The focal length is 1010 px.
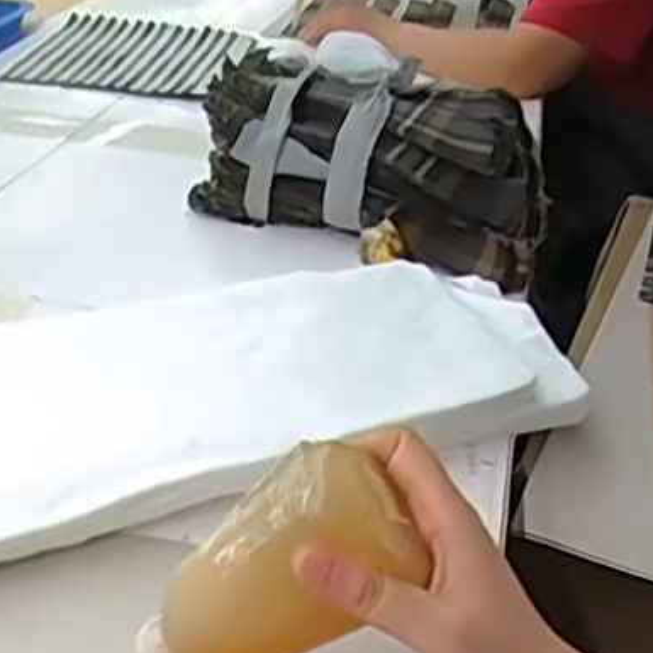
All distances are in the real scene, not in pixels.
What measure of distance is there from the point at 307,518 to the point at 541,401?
280 mm

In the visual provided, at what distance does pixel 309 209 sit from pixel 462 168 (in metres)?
0.124

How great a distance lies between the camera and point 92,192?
0.888m

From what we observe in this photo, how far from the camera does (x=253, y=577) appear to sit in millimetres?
376

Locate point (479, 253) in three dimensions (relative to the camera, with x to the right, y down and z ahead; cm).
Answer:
(11.5, -5.5, 76.5)

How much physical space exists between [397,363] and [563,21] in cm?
83.2

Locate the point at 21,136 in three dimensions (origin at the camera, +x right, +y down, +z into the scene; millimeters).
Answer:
(-297, -185, 983)

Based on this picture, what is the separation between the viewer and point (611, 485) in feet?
2.001

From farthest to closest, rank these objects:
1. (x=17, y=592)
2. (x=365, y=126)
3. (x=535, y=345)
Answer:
1. (x=365, y=126)
2. (x=535, y=345)
3. (x=17, y=592)

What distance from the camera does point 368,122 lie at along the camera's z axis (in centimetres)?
77.4

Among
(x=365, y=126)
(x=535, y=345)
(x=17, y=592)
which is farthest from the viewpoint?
(x=365, y=126)

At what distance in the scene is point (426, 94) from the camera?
2.715 feet

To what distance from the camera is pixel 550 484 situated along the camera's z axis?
1.971ft

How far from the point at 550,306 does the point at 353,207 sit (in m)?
0.431

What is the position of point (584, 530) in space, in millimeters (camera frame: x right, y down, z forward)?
(145, 115, 574)

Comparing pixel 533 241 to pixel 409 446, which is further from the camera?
pixel 533 241

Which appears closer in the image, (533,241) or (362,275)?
(362,275)

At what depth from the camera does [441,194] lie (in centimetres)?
76.9

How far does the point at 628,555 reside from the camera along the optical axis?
1.846 ft

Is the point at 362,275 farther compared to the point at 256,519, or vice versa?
the point at 362,275

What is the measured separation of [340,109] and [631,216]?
1.085ft

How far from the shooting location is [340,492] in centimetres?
37.3

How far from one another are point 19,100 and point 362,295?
577 mm
